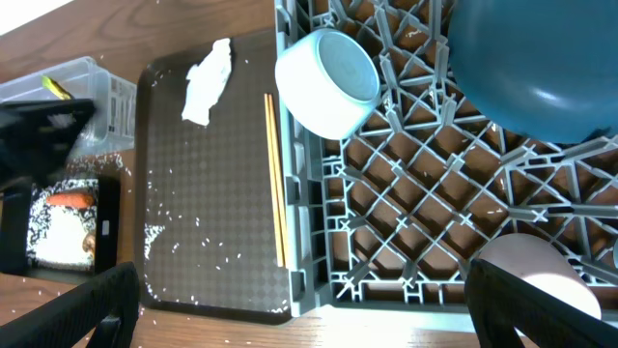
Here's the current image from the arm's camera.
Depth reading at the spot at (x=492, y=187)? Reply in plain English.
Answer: Roughly 33.1 cm from the viewpoint.
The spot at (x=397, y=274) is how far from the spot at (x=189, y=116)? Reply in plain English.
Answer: ~38.2 cm
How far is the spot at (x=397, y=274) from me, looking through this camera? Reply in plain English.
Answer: It's about 36.0 cm away.
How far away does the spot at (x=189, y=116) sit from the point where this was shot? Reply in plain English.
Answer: That's 49.8 cm.
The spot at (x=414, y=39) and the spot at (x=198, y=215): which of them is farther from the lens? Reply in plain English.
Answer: Farther: the spot at (x=198, y=215)
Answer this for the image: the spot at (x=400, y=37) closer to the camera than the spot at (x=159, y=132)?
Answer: yes
